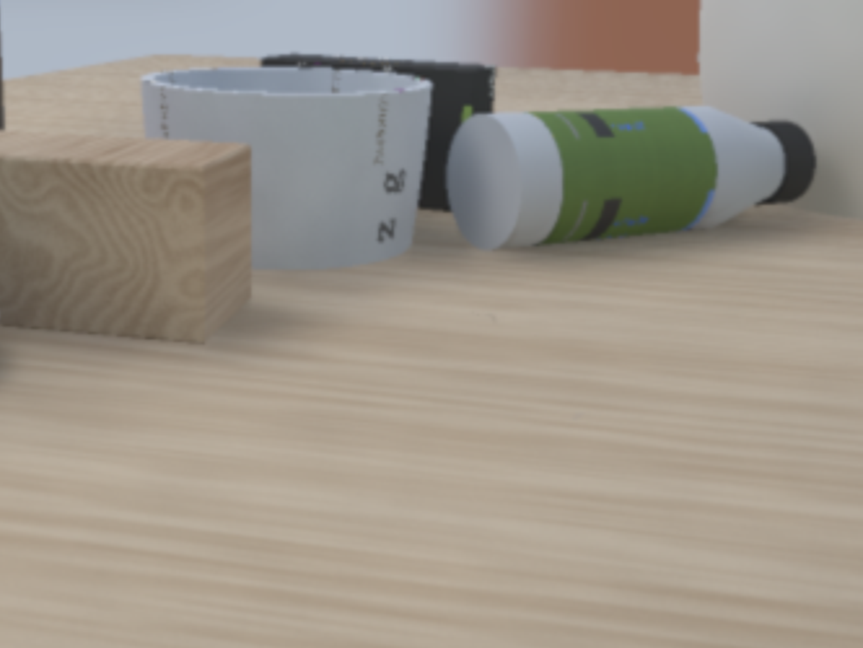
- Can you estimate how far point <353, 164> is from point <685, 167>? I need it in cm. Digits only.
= 11.3
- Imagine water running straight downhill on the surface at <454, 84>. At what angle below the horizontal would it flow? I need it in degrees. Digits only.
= 88
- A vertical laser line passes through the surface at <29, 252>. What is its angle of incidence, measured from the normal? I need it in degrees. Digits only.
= 90
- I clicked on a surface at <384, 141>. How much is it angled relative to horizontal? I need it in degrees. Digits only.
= 86
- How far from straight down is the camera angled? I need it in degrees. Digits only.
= 72
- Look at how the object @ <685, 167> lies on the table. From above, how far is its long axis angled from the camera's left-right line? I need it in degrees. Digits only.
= 30
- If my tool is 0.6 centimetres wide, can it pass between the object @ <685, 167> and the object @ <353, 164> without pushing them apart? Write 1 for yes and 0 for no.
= 1
